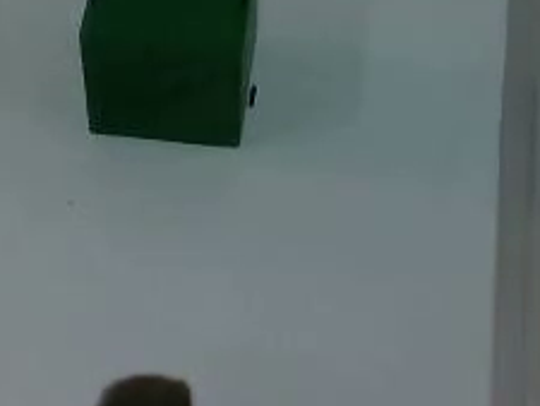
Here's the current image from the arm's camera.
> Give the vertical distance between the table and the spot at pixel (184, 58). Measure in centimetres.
4.8
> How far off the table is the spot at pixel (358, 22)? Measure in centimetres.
0.0
